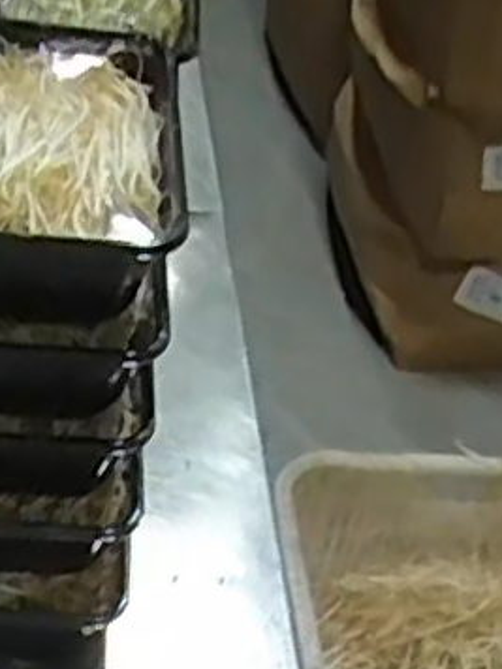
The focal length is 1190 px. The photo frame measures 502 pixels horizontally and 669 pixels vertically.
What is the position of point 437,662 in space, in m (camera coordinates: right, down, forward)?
(0.196, 0.346, 1.258)

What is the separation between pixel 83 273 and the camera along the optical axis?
562 millimetres

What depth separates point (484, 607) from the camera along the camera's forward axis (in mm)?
1274

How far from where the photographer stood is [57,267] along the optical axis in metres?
0.558

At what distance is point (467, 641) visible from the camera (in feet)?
4.151

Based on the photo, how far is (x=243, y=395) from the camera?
3.015 ft

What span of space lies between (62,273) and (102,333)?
34 mm

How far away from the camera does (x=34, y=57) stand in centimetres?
61.1

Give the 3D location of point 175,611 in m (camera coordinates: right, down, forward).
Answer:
(-0.046, 0.173, 0.734)

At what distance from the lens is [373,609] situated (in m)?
1.256

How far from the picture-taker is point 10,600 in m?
0.678

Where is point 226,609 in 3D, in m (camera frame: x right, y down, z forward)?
(-0.015, 0.176, 0.755)

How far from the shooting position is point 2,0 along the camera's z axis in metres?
0.674

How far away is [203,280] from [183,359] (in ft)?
0.264

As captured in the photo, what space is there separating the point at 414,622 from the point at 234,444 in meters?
0.475
